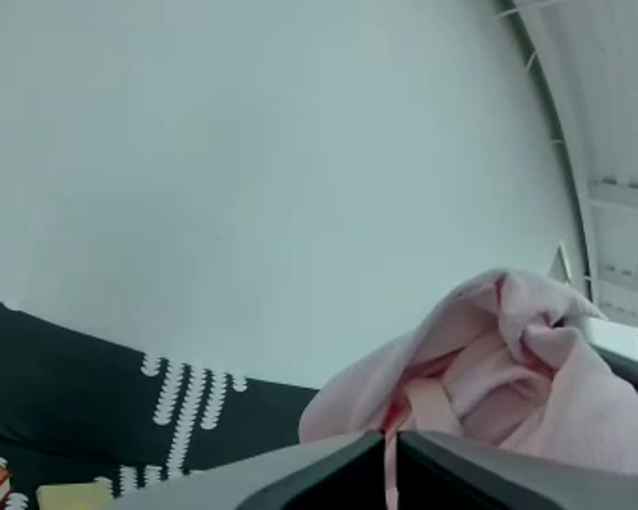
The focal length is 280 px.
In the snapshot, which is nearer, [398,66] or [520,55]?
[398,66]

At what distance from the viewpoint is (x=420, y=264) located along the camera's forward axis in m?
1.22

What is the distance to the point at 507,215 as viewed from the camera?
5.101 feet

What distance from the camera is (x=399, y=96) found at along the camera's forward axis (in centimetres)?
99.8

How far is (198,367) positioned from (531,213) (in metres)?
2.25

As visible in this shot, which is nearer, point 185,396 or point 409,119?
point 185,396

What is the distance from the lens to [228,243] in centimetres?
80.8

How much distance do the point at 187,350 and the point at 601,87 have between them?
104.93 inches

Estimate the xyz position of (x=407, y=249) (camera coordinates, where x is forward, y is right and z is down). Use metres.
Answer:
(1.157, 0.368, -0.029)

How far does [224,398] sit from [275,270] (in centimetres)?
41.6

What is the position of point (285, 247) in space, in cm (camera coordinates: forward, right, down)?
(89.3, -10.4, -2.4)

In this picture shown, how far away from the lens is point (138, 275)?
0.71 metres

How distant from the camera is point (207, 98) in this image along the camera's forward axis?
0.71 m

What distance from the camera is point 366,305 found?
109.2 cm

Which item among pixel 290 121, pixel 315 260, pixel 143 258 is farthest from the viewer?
pixel 315 260

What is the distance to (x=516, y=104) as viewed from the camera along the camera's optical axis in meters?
1.41

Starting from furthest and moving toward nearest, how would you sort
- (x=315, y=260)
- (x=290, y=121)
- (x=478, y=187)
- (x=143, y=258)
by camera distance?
(x=478, y=187)
(x=315, y=260)
(x=290, y=121)
(x=143, y=258)

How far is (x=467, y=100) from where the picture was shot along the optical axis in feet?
3.89

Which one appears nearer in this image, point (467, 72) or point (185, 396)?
point (185, 396)

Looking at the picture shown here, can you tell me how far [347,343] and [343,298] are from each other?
0.19 meters

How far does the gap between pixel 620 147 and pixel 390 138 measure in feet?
7.15

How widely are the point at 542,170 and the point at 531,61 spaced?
822mm

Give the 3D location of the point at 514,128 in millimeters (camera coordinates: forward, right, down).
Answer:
(1446, 1157, -835)
